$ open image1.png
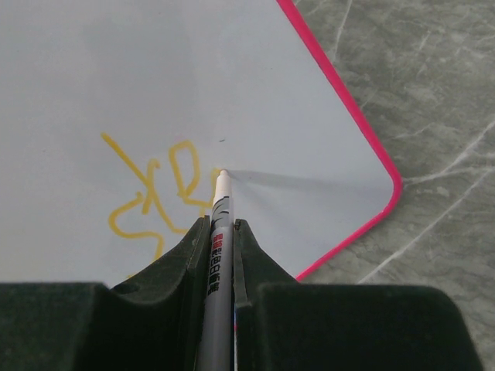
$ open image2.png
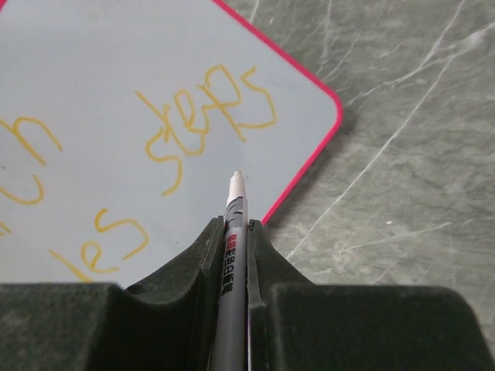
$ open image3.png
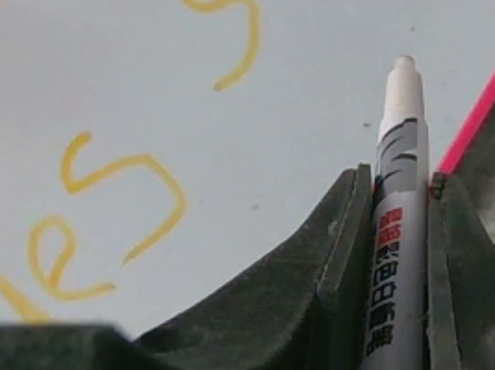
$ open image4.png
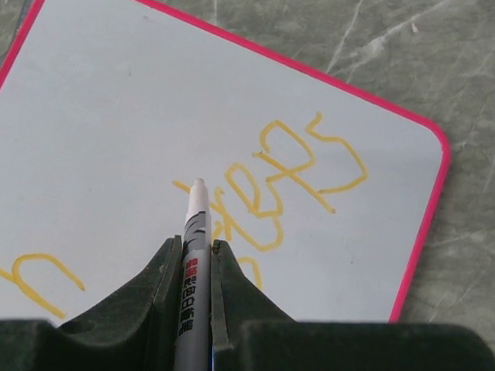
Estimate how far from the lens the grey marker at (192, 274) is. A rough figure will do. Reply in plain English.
The estimated depth of the grey marker at (192, 274) from the camera is 5 inches.
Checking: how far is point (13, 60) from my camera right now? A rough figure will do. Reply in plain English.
The scene depth at point (13, 60) is 10 inches.
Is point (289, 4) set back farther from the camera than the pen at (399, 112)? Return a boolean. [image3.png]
true
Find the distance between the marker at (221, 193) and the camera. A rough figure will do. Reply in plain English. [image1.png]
Measured from the camera, the marker at (221, 193) is 6 inches away.
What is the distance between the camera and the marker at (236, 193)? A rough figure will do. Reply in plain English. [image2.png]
Relative to the camera, the marker at (236, 193) sits at a depth of 6 inches.
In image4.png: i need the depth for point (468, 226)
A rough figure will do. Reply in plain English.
The depth of point (468, 226) is 12 inches.
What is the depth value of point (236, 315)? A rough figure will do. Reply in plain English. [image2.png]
Looking through the camera, point (236, 315) is about 4 inches away.
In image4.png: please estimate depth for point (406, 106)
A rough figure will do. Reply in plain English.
In camera coordinates, point (406, 106) has a depth of 13 inches.
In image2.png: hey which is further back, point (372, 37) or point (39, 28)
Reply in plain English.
Of point (372, 37) and point (39, 28), the more distant from the viewpoint is point (372, 37).
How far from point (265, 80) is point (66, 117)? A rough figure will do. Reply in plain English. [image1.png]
The real-world distance between point (66, 117) and point (265, 80) is approximately 4 inches.
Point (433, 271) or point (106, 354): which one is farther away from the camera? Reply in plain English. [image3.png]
Out of point (433, 271) and point (106, 354), the one further from the camera is point (433, 271).
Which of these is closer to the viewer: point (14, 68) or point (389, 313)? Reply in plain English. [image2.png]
From the camera's viewpoint, the closer of point (14, 68) and point (389, 313) is point (389, 313).
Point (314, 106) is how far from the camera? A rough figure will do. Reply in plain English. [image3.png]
The camera's distance to point (314, 106) comes out to 12 inches.
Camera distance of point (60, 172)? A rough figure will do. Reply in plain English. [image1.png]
The camera is separated from point (60, 172) by 7 inches.
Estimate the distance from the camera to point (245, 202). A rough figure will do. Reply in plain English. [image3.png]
Point (245, 202) is at a depth of 13 inches.
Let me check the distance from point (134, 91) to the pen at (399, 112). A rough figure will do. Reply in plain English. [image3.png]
Going straight from point (134, 91) to the pen at (399, 112) covers 8 inches.
